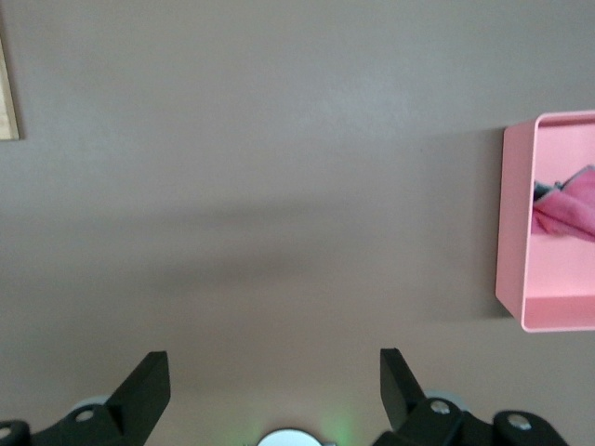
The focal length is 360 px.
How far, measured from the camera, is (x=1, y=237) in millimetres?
649

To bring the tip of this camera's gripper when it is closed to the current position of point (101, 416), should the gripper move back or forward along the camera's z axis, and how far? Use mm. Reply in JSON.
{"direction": "back", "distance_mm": 60}

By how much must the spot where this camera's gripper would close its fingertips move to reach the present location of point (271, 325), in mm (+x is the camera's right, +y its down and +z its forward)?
(-42, 128, 502)

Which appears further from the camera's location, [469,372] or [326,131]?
[469,372]

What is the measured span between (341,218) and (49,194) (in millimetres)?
517

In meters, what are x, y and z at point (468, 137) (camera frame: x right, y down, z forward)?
(0.277, -0.142, 0.588)

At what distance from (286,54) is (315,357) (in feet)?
1.755

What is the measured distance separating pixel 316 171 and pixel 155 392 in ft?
1.649

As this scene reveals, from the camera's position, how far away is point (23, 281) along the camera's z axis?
664mm

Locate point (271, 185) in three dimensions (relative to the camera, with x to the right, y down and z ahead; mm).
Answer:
(-48, -67, 615)

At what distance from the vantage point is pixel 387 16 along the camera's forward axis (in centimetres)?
55.7

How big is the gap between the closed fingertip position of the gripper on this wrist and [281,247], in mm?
473

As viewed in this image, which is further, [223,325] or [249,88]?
[223,325]

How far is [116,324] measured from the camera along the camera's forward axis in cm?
67.6

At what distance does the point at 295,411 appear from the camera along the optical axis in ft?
2.297

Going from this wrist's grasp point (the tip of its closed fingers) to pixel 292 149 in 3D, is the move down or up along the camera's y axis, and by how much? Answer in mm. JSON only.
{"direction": "up", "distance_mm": 186}

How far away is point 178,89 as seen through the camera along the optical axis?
59.0cm

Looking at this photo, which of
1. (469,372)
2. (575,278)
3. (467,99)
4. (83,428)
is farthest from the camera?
(469,372)

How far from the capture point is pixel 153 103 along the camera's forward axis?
59.6cm

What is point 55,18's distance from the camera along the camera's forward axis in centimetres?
57.5

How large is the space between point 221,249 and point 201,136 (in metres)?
0.198

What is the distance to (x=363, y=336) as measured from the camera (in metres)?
0.664

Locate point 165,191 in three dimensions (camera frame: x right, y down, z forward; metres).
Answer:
(-0.234, -0.057, 0.624)

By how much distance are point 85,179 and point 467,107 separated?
658 mm

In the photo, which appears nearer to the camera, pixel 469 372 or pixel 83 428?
pixel 83 428

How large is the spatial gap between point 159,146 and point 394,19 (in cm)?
43.2

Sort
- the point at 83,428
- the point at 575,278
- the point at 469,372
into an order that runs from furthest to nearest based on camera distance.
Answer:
the point at 469,372, the point at 575,278, the point at 83,428
